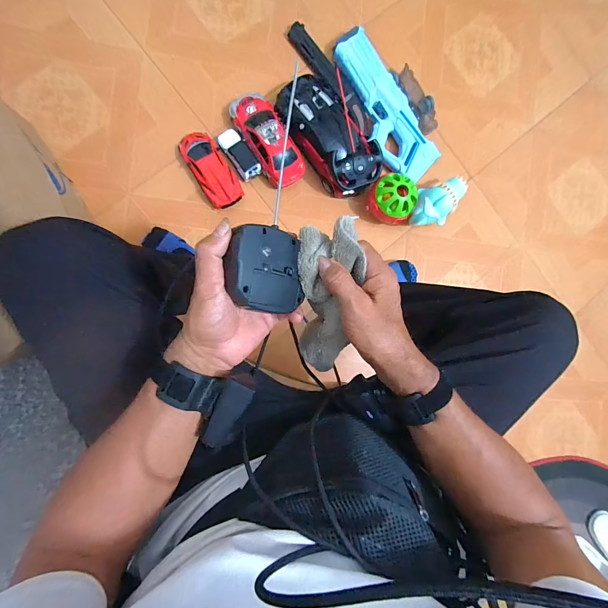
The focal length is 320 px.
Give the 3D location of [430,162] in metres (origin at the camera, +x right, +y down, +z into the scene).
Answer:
(0.320, -0.355, 0.799)

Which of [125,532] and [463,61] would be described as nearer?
[125,532]

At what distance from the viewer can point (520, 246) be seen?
887 millimetres

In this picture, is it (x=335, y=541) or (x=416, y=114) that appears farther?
(x=416, y=114)

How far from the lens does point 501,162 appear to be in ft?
2.86

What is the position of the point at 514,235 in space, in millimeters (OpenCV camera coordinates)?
(588, -192, 889)

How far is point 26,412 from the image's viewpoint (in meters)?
0.73

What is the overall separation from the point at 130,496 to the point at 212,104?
2.781 ft

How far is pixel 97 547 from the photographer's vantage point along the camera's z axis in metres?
0.26

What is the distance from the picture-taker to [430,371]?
0.988 ft

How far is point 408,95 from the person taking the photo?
80.9 cm

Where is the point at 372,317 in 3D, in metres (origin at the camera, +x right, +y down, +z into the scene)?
(0.063, 0.012, 0.294)

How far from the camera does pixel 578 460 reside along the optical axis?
0.95 metres

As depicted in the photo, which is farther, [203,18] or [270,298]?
[203,18]

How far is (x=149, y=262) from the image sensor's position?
1.342 ft

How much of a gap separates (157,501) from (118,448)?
65 mm

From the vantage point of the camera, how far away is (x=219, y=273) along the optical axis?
284 mm

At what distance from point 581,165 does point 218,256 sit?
44.47 inches

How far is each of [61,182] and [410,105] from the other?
0.81 meters

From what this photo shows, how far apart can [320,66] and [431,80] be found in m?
0.30

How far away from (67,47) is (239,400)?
96.4 centimetres

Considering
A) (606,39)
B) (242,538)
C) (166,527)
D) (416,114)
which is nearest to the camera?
(242,538)

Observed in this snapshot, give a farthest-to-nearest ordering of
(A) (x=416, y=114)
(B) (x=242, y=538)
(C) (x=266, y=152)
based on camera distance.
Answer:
(A) (x=416, y=114)
(C) (x=266, y=152)
(B) (x=242, y=538)
